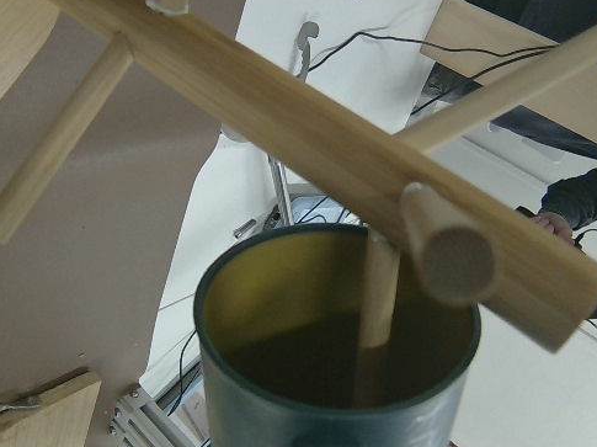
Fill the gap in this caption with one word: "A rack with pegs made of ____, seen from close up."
wood
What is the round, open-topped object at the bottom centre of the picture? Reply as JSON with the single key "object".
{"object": "cup"}
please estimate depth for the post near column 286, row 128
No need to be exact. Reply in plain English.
The depth is 167 mm.
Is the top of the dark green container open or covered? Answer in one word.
open
